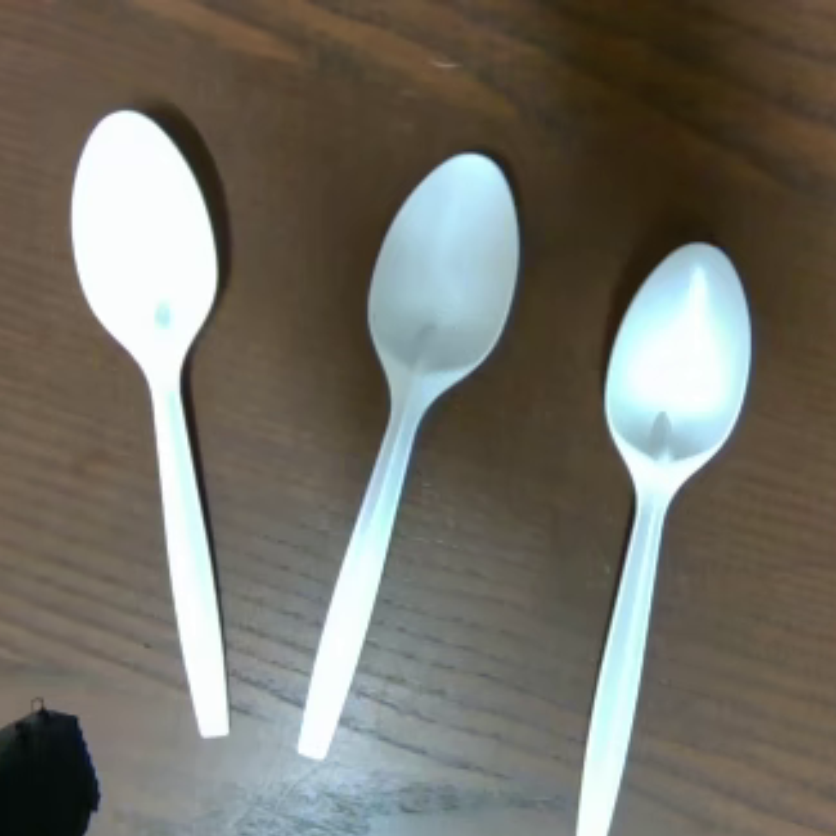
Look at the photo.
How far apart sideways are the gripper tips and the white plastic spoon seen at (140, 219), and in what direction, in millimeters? 87 millimeters left.
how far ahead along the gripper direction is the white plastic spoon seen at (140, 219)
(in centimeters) About 15.7 centimeters.
